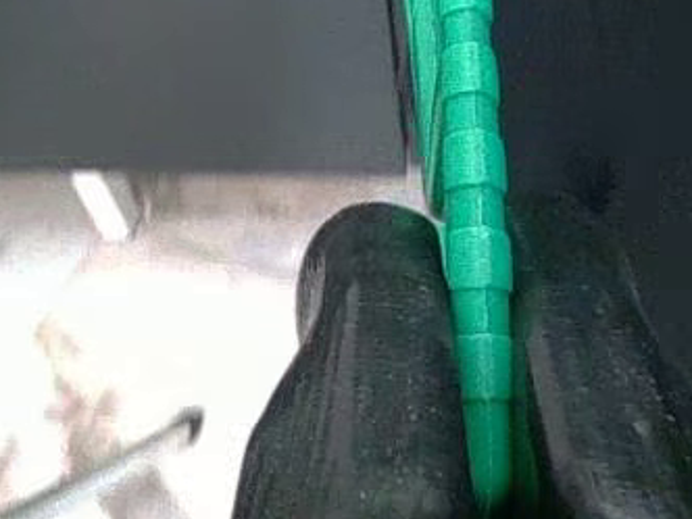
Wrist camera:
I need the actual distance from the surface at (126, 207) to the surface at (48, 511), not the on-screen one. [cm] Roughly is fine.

44 centimetres

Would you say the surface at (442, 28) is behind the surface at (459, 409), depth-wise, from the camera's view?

yes

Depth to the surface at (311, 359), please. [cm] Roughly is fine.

7 centimetres

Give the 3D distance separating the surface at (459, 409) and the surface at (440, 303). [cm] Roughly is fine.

1 centimetre

